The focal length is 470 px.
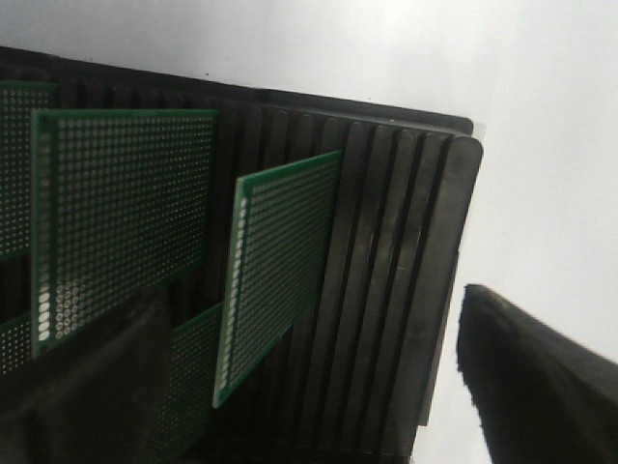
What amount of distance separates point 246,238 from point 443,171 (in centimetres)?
9.3

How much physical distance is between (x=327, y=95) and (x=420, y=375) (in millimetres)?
124

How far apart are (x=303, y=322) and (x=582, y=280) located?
13.3cm

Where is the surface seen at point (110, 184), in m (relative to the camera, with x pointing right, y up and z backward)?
(-0.052, 0.007, -0.125)

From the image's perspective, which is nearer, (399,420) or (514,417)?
(514,417)

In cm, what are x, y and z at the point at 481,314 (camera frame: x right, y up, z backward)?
(3.5, -2.1, -9.8)

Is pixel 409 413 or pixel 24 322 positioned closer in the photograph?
pixel 24 322

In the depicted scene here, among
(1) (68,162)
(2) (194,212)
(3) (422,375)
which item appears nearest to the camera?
(1) (68,162)

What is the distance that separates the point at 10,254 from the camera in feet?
0.530

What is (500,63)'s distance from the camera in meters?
0.205

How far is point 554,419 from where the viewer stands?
0.075 meters

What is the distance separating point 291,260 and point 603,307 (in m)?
0.166

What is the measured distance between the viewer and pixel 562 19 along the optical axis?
203 millimetres

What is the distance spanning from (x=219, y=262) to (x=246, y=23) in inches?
3.92

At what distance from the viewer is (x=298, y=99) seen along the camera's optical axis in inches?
7.98

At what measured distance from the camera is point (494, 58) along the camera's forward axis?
20.4 centimetres

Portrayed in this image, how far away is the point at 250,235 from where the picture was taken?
0.114 m

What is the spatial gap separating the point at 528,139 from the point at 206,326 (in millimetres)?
158

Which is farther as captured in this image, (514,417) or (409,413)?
(409,413)

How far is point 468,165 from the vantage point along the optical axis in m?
0.176

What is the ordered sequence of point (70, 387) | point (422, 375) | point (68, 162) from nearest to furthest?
1. point (70, 387)
2. point (68, 162)
3. point (422, 375)

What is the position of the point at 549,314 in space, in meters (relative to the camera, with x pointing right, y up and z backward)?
(0.112, -0.049, -0.223)

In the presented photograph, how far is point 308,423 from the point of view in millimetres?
202
